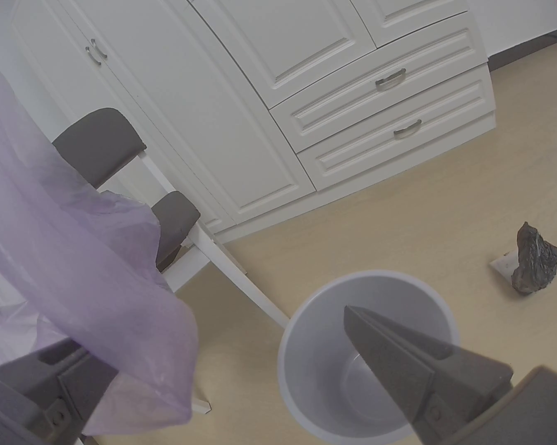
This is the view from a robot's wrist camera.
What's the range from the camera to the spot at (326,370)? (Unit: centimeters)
Approximately 36.3 centimeters.
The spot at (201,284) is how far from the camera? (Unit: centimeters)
Approximately 93.8 centimeters.
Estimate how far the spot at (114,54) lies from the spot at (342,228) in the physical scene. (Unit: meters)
Approximately 1.065 meters.
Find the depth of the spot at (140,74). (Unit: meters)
Approximately 0.565 meters.
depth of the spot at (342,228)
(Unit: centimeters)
Approximately 75.8 centimeters.
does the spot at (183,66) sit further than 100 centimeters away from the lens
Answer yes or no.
No.
